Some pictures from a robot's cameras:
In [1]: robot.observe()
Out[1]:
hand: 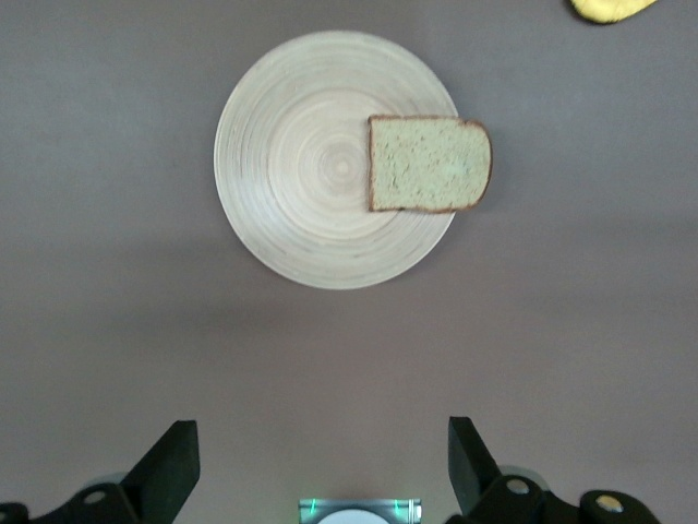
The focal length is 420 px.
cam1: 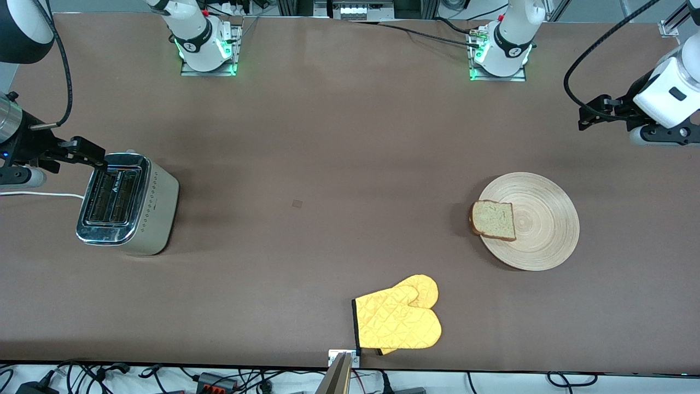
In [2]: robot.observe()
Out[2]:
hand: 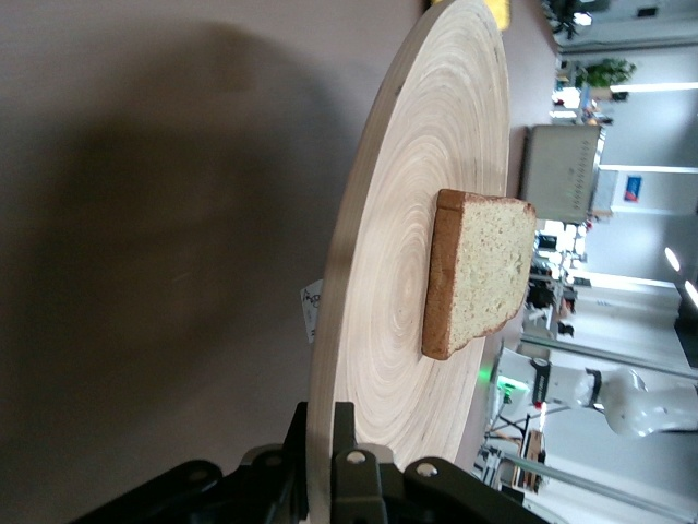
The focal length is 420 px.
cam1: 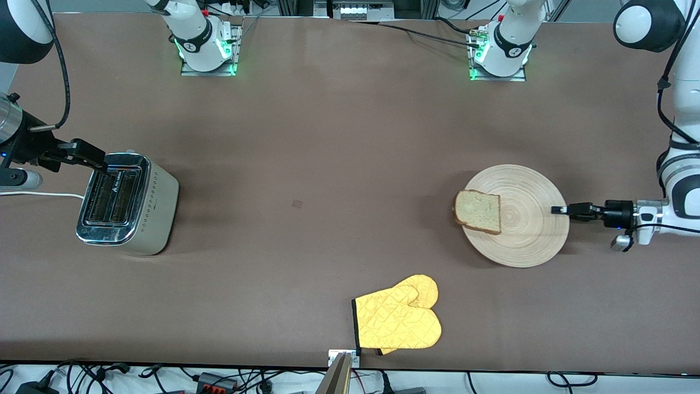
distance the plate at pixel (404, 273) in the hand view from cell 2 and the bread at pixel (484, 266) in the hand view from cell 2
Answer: About 8.9 cm.
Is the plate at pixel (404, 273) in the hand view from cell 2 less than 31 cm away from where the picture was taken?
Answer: Yes
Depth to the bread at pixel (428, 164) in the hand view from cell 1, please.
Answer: The camera is 49.2 cm from the bread at pixel (428, 164) in the hand view from cell 1.
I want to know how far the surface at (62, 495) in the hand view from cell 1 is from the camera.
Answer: Roughly 66.3 cm from the viewpoint.
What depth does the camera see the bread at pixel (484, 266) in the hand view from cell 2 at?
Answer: Its depth is about 29.0 cm.
